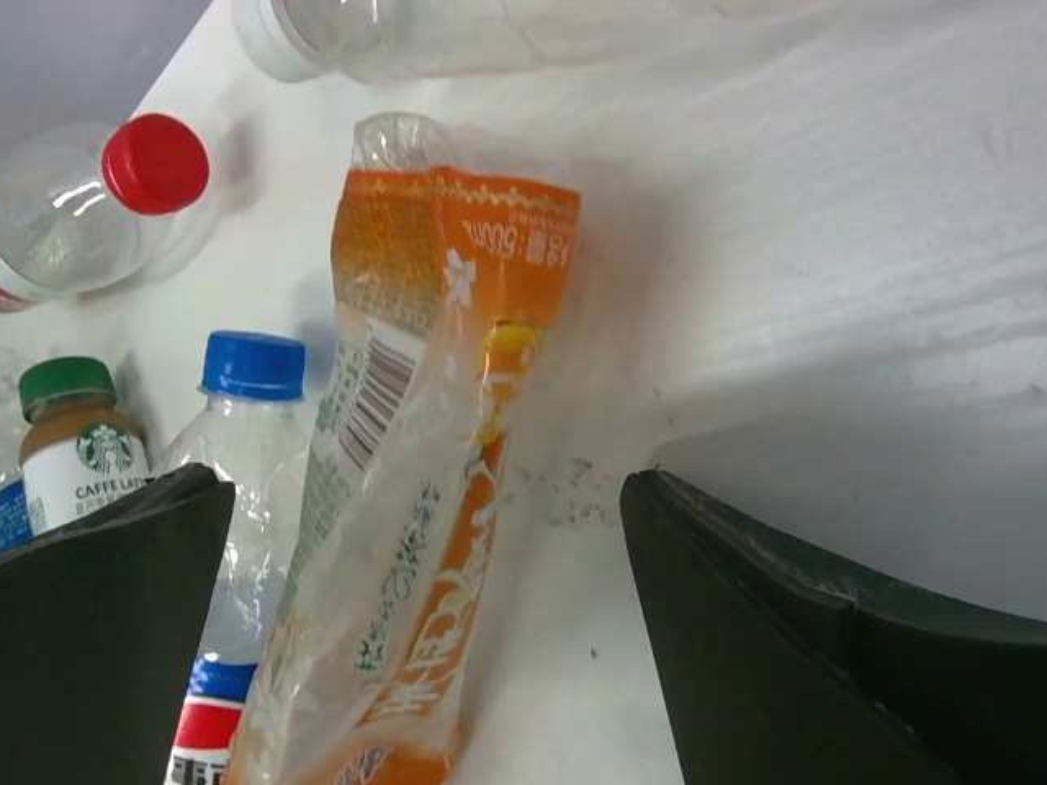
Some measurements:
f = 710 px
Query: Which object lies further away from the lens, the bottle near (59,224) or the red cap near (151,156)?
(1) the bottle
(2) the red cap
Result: 1
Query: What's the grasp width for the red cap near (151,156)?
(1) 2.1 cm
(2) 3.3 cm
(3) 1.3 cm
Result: 2
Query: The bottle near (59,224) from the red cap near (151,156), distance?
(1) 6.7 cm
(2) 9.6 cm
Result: 1
